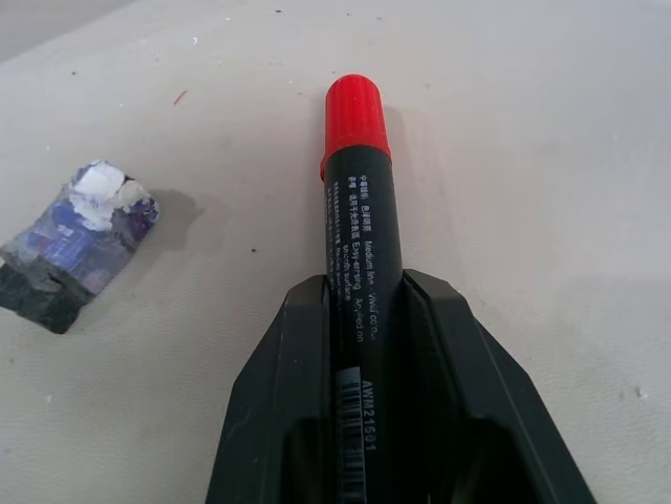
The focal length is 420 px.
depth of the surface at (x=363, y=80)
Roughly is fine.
0.12 m
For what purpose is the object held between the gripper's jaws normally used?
It is normally used for writing or drawing on smooth surfaces.
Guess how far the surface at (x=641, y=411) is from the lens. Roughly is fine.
0.09 m
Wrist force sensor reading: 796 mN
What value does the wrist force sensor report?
The wrist force sensor reports 796 mN.
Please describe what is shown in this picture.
A black marker with a red cap is positioned between the dark jaws of a gripper above a pale, slightly marked surface, with a worn blue, white and black object lying to the left.
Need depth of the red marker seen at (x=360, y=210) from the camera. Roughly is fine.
0.09 m
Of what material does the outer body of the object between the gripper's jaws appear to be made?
It appears to be made of plastic.
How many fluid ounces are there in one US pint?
16 US fluid ounces
